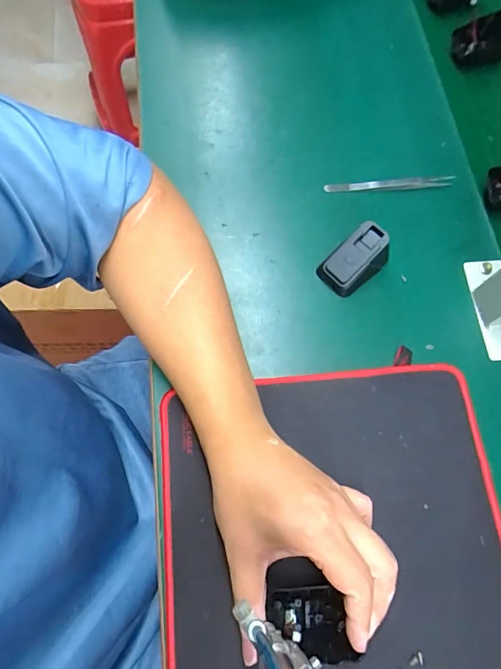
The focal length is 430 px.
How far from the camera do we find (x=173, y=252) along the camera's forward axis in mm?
328

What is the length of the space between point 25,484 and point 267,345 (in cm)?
21.7

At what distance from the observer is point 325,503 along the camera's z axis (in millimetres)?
277

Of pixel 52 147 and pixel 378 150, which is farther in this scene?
pixel 378 150

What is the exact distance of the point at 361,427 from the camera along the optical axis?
14.25 inches

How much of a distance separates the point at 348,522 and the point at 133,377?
1.067 ft

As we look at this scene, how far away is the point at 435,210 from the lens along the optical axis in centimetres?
43.0

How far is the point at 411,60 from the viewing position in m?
0.485

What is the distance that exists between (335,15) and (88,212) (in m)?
0.430

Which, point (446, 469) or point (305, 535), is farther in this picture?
point (446, 469)

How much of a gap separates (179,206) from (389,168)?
0.240 metres

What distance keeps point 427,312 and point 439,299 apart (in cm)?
2.0

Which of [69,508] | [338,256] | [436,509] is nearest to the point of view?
[69,508]

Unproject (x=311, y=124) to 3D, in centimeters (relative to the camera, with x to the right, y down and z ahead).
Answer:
(6.7, -23.0, 46.7)

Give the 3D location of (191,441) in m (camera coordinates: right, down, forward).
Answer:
(-0.049, 0.090, 0.359)

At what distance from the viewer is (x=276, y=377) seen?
380 millimetres

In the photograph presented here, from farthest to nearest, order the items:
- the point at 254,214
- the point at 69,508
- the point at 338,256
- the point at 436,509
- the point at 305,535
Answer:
1. the point at 254,214
2. the point at 338,256
3. the point at 436,509
4. the point at 69,508
5. the point at 305,535

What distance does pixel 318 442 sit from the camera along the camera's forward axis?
35.9 centimetres

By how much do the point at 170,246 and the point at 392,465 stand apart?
25.4 cm

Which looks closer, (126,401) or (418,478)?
(418,478)

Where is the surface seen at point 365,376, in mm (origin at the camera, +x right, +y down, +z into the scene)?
(102, 37, 378)

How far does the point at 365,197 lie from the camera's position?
1.449 ft

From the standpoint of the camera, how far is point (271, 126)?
0.470 metres
